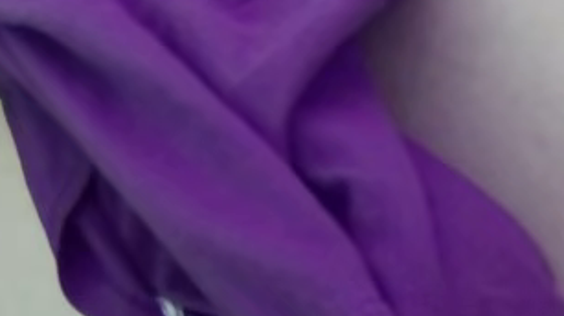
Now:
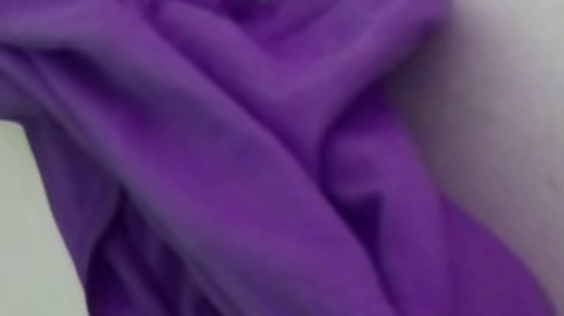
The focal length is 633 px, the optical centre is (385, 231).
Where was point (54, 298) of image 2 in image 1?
[33, 274]
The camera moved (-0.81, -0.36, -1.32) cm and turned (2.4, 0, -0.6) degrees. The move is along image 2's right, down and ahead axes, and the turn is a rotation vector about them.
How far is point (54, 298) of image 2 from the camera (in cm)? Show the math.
In image 1: (33, 274)
Lens distortion: too large to triangulate
Depth by eye: about 34.7 cm
